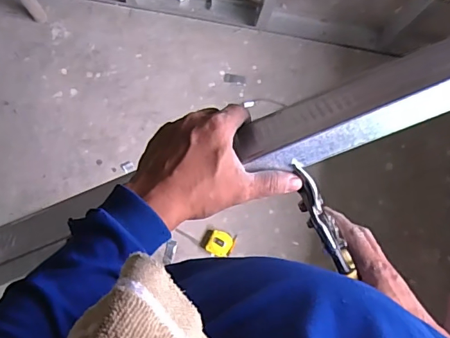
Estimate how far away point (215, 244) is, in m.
1.273
